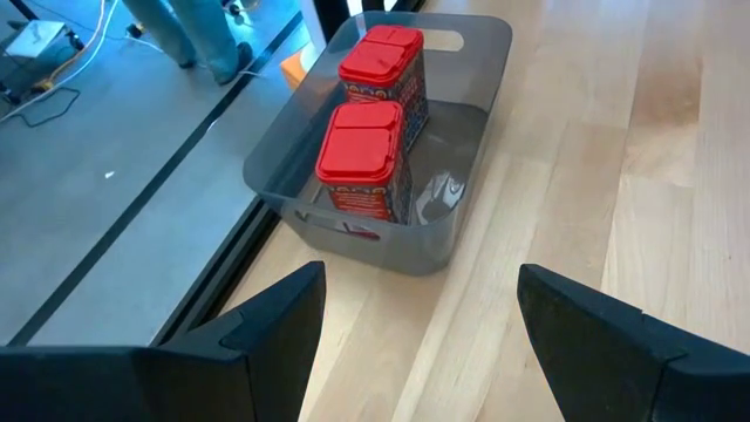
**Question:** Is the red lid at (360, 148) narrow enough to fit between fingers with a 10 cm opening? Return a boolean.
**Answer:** true

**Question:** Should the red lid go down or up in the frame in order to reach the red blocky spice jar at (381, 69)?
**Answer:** up

